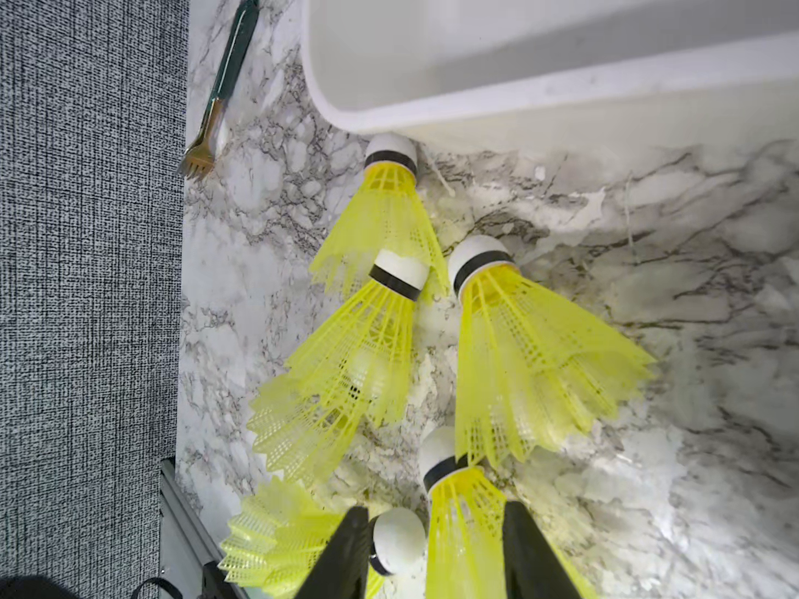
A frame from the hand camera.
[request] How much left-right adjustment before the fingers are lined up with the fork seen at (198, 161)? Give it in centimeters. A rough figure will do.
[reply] left: 25
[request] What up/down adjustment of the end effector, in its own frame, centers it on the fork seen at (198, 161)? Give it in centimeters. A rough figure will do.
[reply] up: 5
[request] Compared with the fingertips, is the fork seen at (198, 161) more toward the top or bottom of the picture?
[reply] top
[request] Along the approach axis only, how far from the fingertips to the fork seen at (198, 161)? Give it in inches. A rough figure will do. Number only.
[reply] 14
